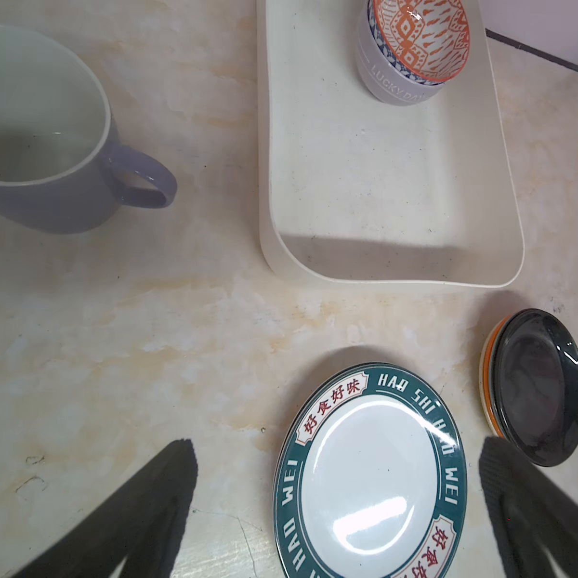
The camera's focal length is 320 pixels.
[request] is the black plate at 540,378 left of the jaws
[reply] no
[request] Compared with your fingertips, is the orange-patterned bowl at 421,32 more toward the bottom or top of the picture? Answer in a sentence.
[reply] The orange-patterned bowl at 421,32 is closer to the top edge than the fingertips.
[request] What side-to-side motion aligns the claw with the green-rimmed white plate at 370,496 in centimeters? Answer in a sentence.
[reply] It's 3.4 centimeters right.
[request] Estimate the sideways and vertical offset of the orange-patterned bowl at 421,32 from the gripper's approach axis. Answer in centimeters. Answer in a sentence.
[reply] In gripper coordinates, pointing the fingers straight at the orange-patterned bowl at 421,32 calls for a shift of 10.5 centimeters right and 15.5 centimeters up.
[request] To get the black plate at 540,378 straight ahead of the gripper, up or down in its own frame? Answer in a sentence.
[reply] In the gripper's frame, pointing straight at the black plate at 540,378 requires the gripper to move down.
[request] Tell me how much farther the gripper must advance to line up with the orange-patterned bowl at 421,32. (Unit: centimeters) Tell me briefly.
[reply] 38.2 centimeters more.
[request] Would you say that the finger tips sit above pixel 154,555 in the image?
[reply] Yes.
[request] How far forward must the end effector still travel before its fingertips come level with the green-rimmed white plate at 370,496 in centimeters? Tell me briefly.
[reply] 11.2 centimeters in the pointing direction.
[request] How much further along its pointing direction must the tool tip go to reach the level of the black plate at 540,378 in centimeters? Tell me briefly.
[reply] Looks like 21.4 centimeters.
